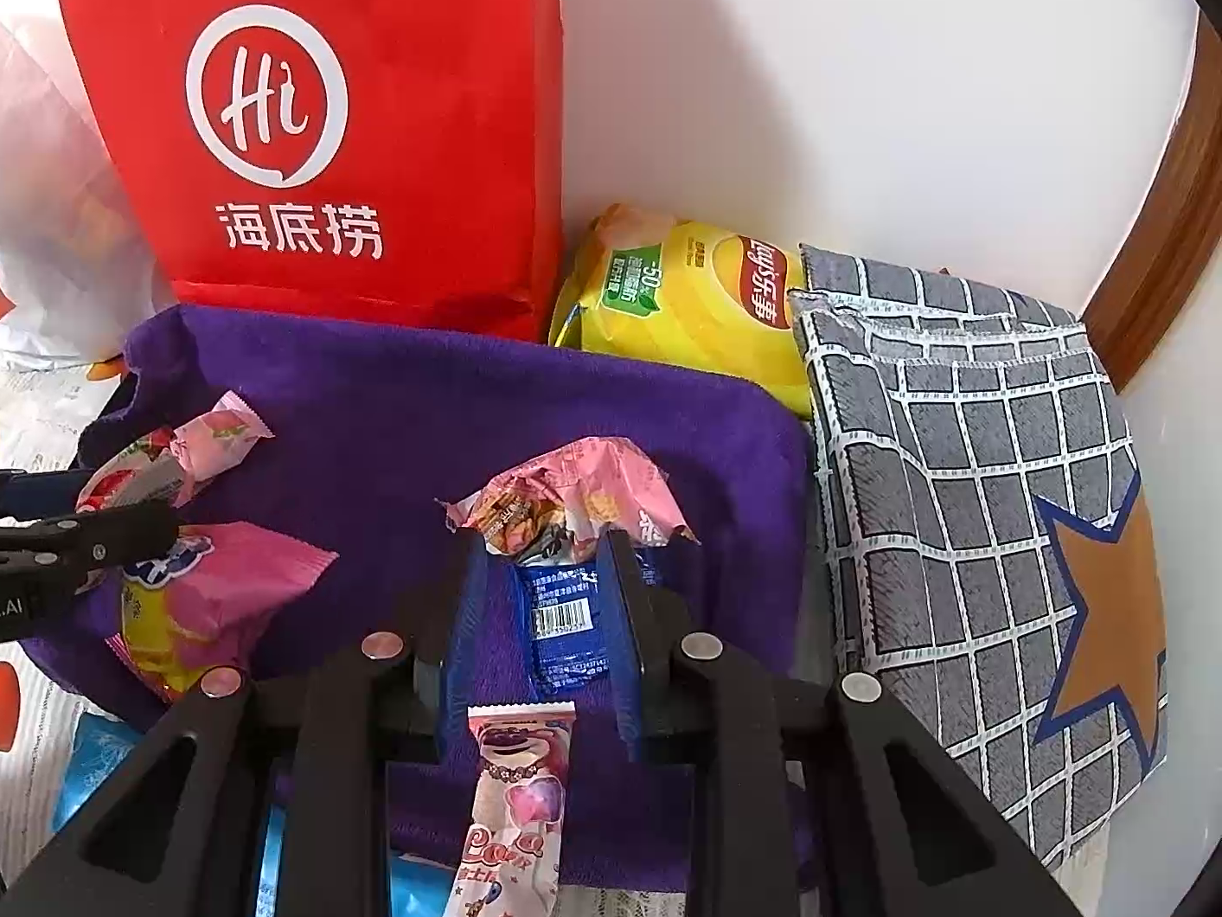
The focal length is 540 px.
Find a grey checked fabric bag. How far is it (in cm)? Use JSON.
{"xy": [962, 477], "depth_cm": 20.2}
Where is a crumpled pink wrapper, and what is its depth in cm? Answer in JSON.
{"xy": [574, 501], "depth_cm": 17.3}
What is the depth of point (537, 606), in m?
0.187
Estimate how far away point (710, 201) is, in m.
0.290
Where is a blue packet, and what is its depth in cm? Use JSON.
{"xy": [565, 625], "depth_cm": 18.0}
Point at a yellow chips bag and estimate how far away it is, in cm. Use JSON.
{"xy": [687, 304], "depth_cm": 25.1}
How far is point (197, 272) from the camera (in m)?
0.248
